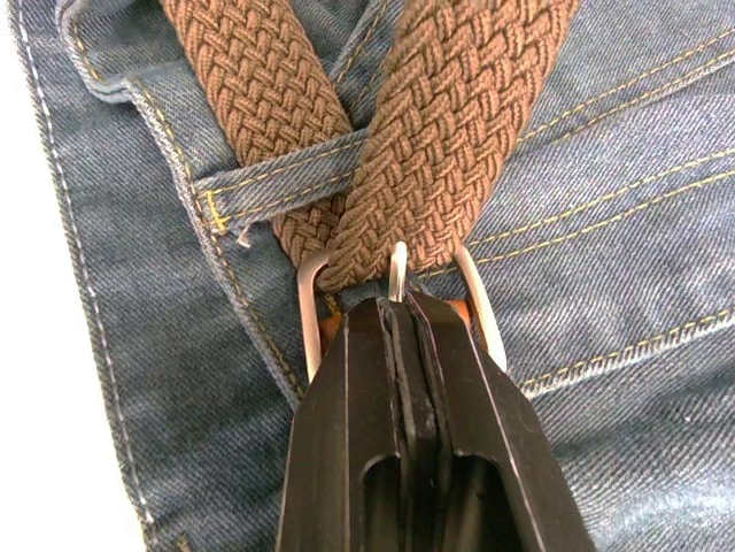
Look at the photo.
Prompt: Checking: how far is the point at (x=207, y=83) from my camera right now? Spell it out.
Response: ten centimetres

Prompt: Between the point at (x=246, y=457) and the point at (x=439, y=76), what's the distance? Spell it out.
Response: eight centimetres

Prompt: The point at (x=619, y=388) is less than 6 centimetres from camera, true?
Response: no

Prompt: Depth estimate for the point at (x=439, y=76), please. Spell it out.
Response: eight centimetres

